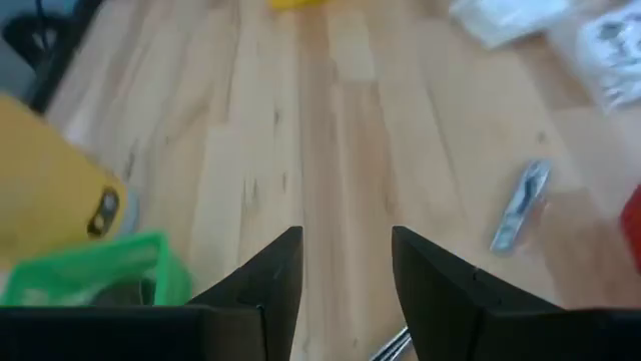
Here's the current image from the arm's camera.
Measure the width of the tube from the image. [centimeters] The tube is roughly 1.6 centimetres across.
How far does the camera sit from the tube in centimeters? The distance between the lens and the tube is 22.9 centimetres.
